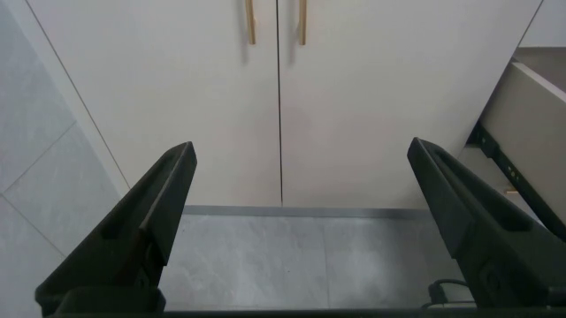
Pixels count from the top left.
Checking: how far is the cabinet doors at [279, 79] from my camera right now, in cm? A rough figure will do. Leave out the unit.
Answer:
48
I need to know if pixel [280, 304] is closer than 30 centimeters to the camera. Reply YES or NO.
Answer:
NO.
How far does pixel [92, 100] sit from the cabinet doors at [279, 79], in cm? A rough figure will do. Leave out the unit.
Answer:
34
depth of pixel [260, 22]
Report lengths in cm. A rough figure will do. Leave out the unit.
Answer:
42
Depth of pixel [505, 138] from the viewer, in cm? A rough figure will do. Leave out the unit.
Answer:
52
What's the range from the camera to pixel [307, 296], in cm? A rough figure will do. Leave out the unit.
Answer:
66
